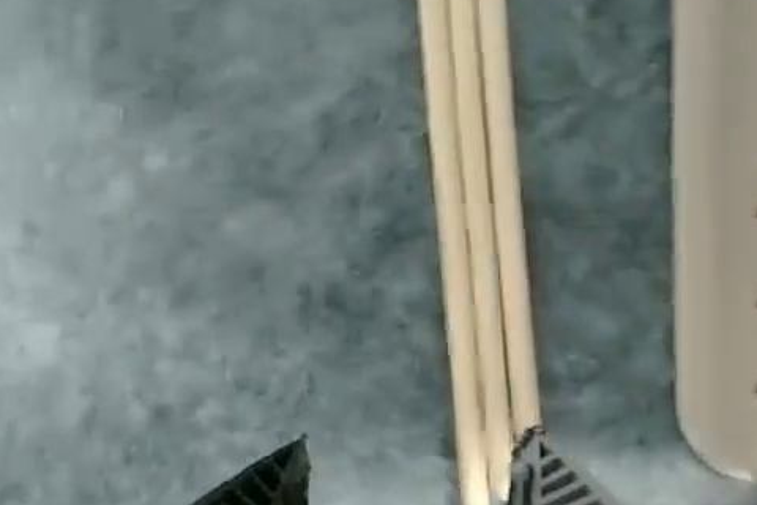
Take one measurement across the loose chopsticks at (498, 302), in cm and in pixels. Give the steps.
Real span ≈ 1.7 cm
Edge pixels: (446, 307), (529, 300)
Span in pixels = sqrt((529 - 446)^2 + (307 - 300)^2) = 83 px
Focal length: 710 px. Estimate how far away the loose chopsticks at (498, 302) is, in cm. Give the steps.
Distance = focal length * real span / span in pixels = 710 * 1.7 / 83 = 14.5 cm
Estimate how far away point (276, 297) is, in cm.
15.8
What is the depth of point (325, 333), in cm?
15.8
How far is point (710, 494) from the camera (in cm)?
15.6
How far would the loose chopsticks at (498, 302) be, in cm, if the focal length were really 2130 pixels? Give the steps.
Distance = focal length * real span / span in pixels = 2130 * 1.7 / 83 = 43.6 cm
